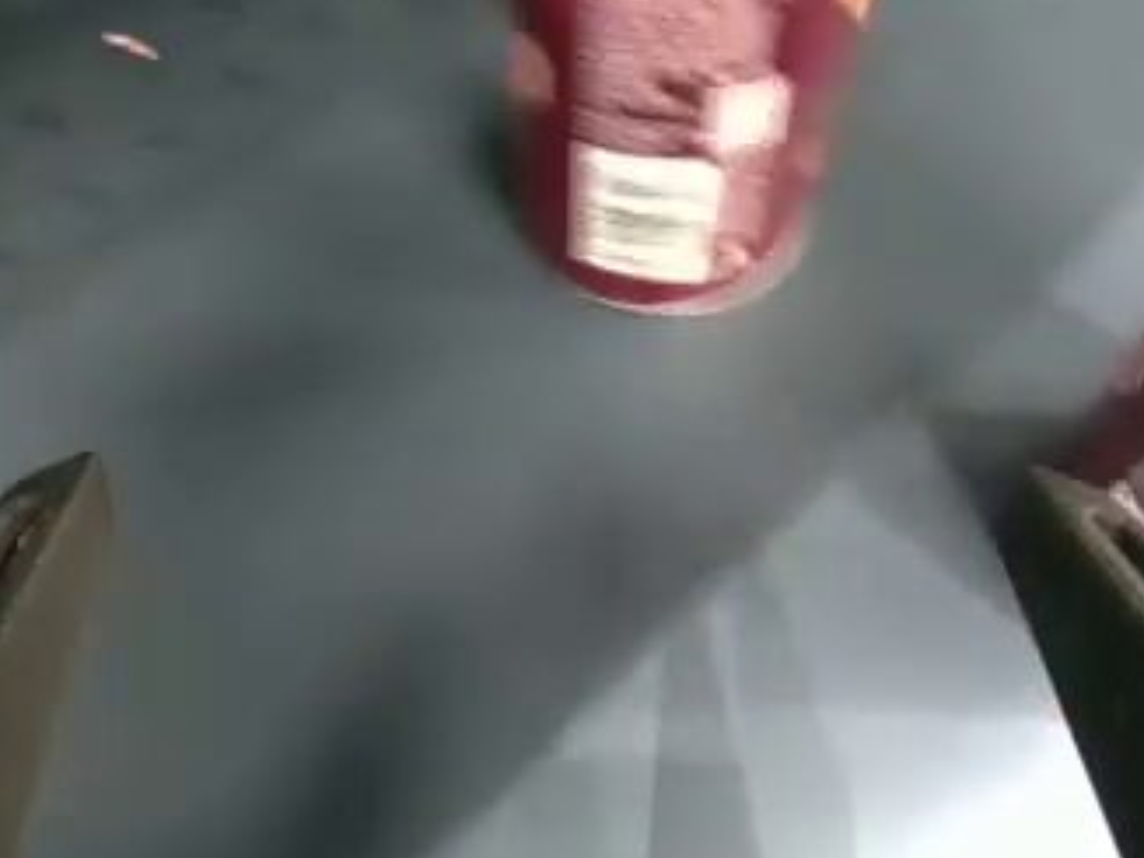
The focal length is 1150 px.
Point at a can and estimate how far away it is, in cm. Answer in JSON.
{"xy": [687, 19], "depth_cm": 19.2}
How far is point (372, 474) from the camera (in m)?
0.247
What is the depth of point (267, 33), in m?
0.274
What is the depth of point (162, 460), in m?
0.252
